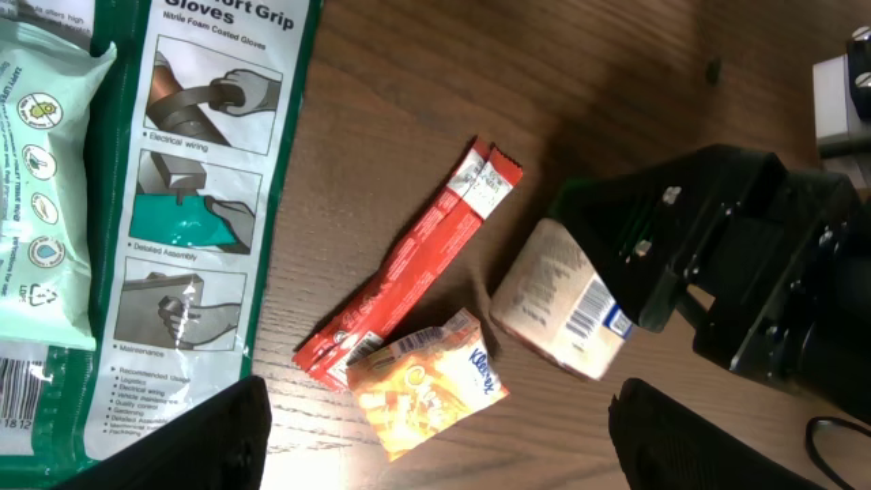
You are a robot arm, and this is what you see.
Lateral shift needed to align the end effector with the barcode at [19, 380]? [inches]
Left: 7.1 in
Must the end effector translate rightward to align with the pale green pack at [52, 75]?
No
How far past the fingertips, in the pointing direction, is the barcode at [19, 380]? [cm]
About 7.4 cm
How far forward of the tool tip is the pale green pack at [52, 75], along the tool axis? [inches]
About 3.8 in
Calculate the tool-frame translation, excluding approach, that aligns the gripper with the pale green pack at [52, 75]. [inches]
Left: 5.4 in / up: 2.3 in
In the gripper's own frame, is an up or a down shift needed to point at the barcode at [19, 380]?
Down
